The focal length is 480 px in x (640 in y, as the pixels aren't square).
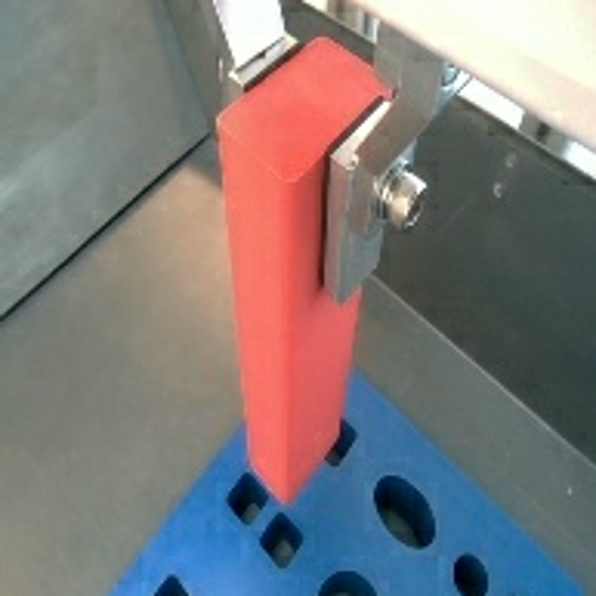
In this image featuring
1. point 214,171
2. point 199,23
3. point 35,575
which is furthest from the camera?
point 214,171

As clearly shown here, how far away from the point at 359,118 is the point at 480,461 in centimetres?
34.1

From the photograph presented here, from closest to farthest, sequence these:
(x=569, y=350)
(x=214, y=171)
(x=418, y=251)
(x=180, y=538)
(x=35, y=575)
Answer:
1. (x=180, y=538)
2. (x=35, y=575)
3. (x=569, y=350)
4. (x=418, y=251)
5. (x=214, y=171)

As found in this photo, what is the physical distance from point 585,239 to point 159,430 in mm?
352

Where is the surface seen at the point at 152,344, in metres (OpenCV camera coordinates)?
(-0.138, 0.033, 0.452)

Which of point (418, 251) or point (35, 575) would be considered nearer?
point (35, 575)

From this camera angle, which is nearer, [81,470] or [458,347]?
[81,470]

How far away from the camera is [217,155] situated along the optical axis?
569 millimetres

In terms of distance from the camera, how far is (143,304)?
18.58 inches

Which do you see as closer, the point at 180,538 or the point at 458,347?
the point at 180,538

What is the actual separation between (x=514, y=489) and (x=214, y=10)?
14.87 inches

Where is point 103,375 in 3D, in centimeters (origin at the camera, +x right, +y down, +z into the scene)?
(-18.0, 5.4, 43.6)

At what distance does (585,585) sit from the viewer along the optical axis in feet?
1.171

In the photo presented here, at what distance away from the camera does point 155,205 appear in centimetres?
53.4

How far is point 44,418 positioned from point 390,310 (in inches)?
12.88

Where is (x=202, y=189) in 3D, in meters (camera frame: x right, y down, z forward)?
(-0.108, -0.091, 0.545)

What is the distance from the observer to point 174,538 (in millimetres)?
321

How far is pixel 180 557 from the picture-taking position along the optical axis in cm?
31.5

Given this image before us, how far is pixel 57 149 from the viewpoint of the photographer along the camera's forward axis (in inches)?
19.02

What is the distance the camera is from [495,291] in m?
0.410

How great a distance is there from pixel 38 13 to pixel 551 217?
475 millimetres

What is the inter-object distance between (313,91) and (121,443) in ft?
1.140

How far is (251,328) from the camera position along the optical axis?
0.155 m
